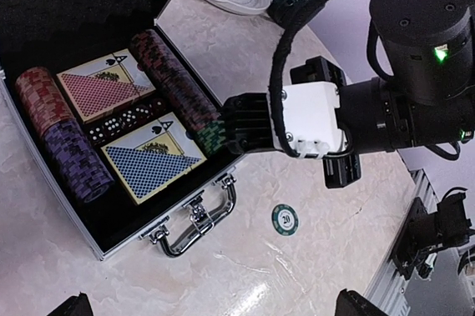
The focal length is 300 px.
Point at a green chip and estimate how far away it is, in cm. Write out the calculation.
Pixel: (285, 218)
Edge pixels: (285, 204), (285, 235)
Size in the image = 235 - 204 = 31 px
Physical size ≈ 3.9 cm
Depth = focal length × physical size / size in the image = 300 × 3.9 / 31 = 37.7 cm
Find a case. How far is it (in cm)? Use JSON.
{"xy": [56, 17], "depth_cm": 23.1}
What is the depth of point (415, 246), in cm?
44.6
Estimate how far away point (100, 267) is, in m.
0.25
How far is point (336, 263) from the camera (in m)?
0.37
